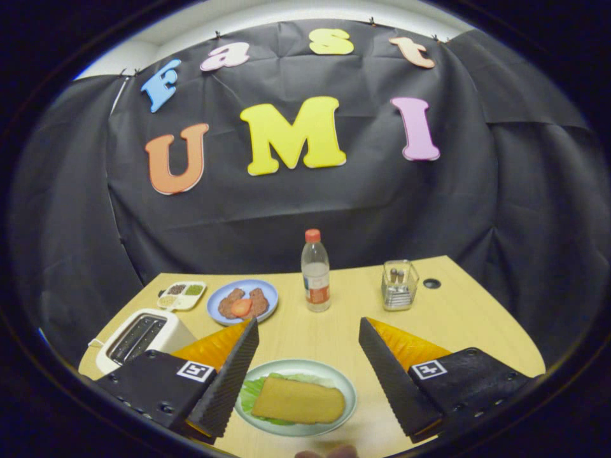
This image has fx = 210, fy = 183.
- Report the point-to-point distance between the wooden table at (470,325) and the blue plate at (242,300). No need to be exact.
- roughly 59 cm
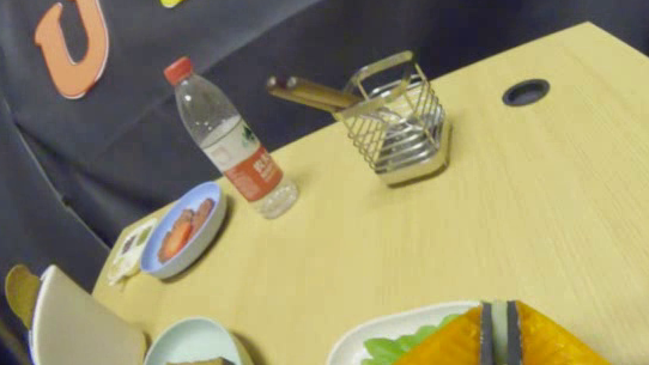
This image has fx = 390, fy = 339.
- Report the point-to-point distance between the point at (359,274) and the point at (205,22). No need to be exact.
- roughly 65 cm
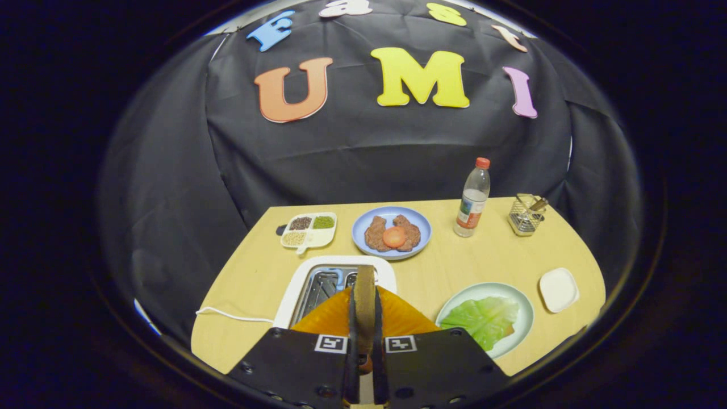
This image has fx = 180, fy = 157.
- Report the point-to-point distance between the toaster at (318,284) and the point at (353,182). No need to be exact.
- roughly 57 cm
